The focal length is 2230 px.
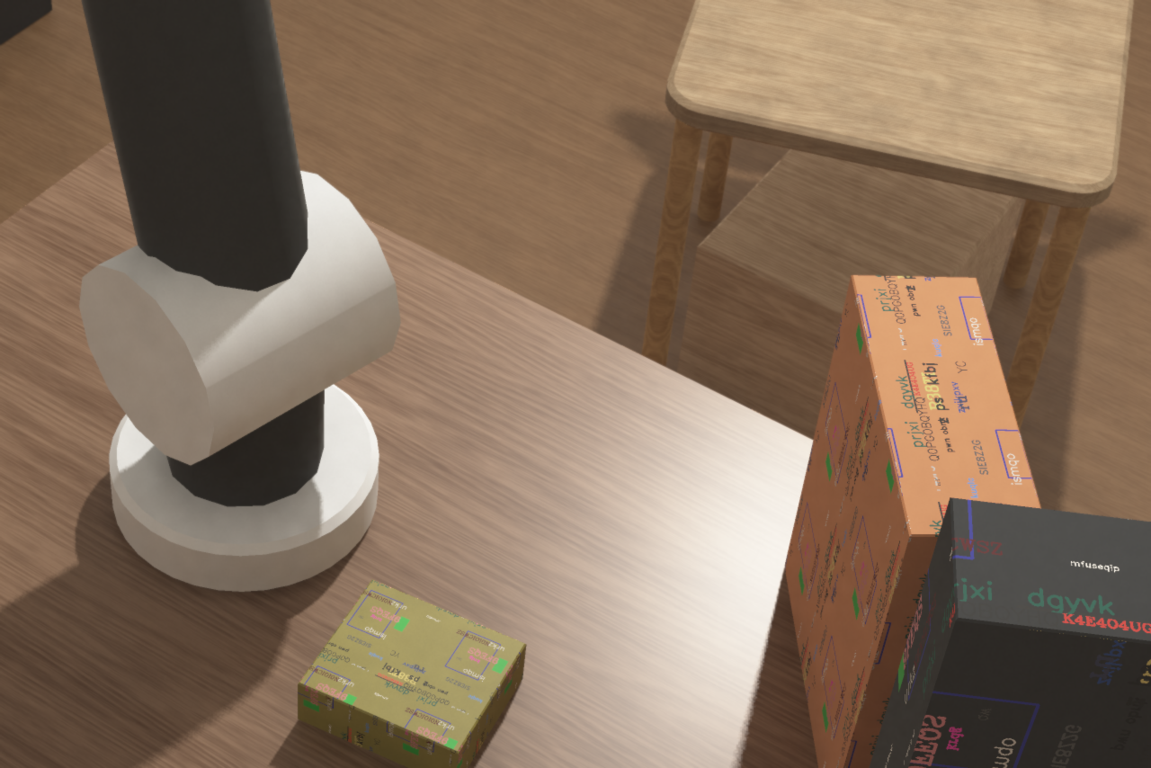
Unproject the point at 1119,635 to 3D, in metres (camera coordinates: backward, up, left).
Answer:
(-0.731, -0.082, -0.178)

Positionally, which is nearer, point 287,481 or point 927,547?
point 927,547

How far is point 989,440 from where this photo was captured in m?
0.941

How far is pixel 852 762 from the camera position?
1.007 m

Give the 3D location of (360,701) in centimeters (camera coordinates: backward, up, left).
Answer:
(-103.3, -14.7, 10.0)

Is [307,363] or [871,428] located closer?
[871,428]

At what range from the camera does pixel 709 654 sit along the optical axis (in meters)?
1.107

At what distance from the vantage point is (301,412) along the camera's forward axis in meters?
1.078

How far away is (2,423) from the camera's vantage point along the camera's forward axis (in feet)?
3.863

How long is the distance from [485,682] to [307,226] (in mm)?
229

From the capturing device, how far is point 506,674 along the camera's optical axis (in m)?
1.052

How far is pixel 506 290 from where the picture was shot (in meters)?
1.285

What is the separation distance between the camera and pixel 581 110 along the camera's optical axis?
286.8cm

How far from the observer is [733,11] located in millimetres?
2255

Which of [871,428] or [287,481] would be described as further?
[287,481]

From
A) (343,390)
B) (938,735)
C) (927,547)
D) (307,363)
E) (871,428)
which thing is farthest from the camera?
(343,390)

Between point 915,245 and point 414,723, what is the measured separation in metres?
1.495

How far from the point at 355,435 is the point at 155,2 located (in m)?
0.291

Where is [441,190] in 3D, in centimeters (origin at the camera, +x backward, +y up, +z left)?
(-273.2, 23.8, 16.4)

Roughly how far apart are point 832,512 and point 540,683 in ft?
0.550

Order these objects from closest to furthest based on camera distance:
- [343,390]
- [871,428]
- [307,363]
[871,428] < [307,363] < [343,390]

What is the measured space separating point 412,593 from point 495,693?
0.096 meters

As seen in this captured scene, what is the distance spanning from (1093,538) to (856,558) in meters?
0.236
